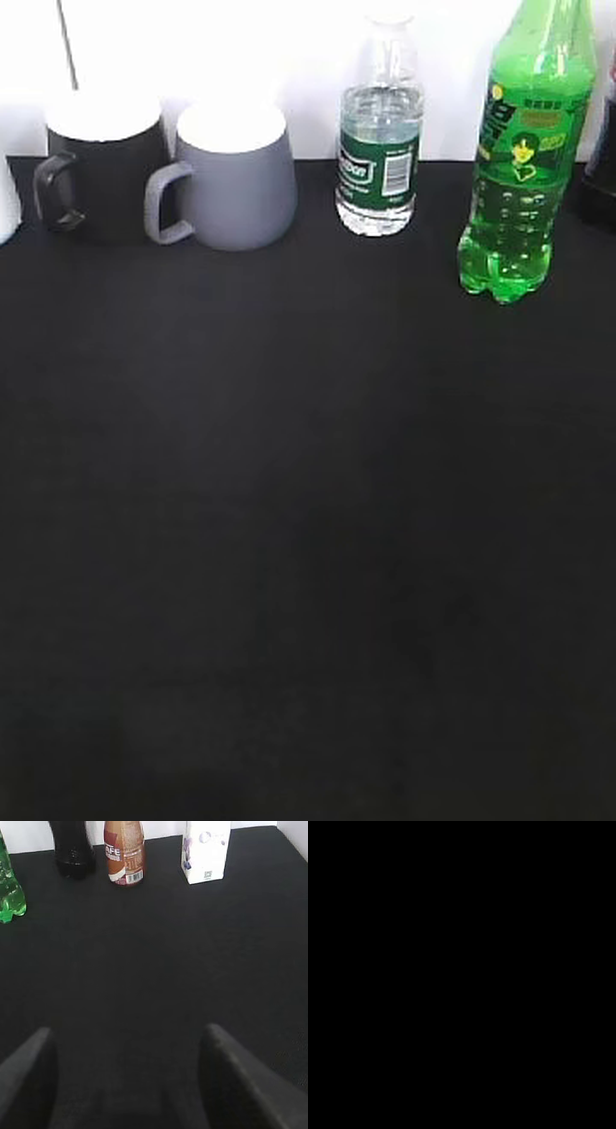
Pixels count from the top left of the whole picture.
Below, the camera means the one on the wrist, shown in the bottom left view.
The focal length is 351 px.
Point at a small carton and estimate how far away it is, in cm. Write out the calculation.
Location: (205, 850)
Opposite edges: (181, 851), (226, 853)
Size in pixels = √((226 - 181)² + (853 - 851)²) = 45 px
Real size ≈ 6.0 cm
Distance from the camera = focal length × real size / size in pixels = 351 × 6.0 / 45 = 46.8 cm
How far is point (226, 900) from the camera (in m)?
0.462
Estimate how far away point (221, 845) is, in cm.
45.8
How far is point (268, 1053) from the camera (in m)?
0.323
